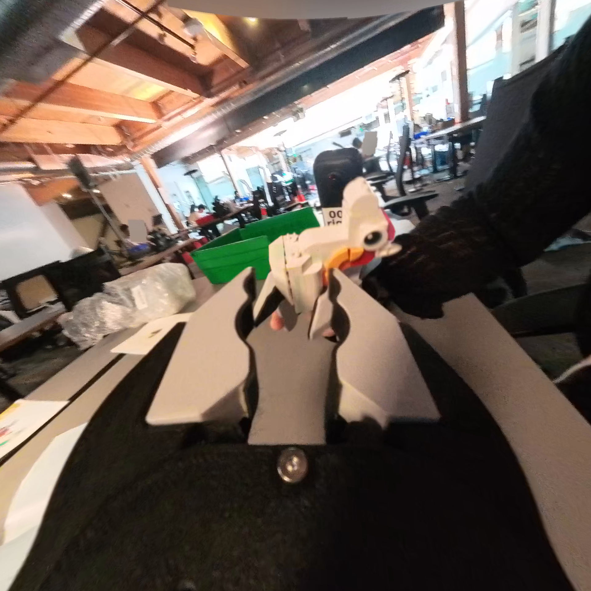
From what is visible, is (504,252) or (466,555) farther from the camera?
(504,252)

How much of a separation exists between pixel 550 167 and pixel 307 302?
0.278 metres

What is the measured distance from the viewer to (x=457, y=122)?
4938 mm

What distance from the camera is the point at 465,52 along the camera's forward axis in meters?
4.388

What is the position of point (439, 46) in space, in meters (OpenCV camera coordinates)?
(2.797, -4.821, 4.810)

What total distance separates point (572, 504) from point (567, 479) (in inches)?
0.50

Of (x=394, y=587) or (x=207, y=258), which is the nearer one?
(x=394, y=587)

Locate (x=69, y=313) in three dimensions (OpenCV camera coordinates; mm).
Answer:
(-492, 40, 540)

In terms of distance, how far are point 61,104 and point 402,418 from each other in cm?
609.8

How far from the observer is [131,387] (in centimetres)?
6.9

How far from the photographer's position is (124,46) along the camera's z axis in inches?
142.69

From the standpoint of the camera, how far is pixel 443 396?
0.068 m

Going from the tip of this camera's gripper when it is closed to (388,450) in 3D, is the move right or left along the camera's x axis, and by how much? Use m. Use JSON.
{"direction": "right", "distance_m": 0.020}

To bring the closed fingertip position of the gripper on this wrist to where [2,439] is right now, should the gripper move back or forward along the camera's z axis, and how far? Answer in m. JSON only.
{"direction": "forward", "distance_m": 0.203}

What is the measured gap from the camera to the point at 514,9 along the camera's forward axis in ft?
14.283

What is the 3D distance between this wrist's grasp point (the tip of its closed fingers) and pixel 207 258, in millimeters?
530

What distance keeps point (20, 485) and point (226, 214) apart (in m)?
4.810

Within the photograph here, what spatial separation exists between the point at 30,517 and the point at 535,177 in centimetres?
57.0

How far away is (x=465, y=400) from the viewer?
0.067 metres

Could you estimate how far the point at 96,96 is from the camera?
442.6 cm

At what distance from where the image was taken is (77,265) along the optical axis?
173.8cm

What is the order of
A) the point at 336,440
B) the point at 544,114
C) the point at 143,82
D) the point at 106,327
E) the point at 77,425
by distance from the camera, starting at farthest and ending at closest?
the point at 143,82 → the point at 106,327 → the point at 77,425 → the point at 544,114 → the point at 336,440

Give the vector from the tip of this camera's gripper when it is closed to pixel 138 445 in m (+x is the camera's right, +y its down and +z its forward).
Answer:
(-0.036, 0.049, -0.096)

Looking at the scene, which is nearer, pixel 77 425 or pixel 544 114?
pixel 544 114

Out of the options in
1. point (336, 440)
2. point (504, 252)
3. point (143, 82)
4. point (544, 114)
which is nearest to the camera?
point (336, 440)

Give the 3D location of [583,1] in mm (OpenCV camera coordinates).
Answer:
(4221, -4306, 3630)

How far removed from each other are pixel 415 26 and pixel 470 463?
22.734 feet
